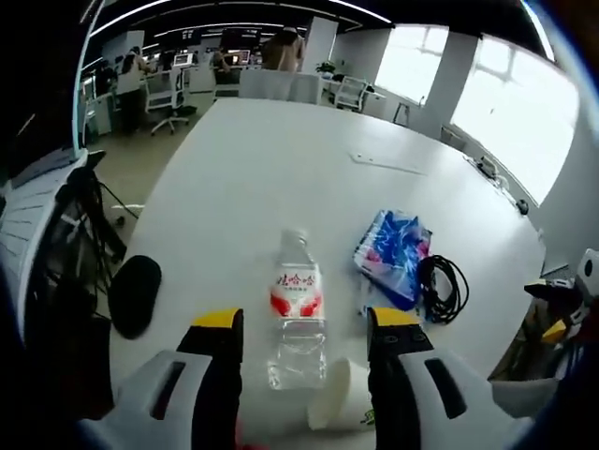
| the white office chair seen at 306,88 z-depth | 90.5 cm |
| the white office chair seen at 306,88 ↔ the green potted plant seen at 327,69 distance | 270.6 cm |
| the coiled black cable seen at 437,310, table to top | 2.6 cm |
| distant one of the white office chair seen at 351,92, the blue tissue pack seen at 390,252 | The white office chair |
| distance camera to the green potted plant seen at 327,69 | 271.1 cm |
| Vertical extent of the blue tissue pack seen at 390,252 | 5.3 cm |
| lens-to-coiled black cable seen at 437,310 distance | 20.7 cm |
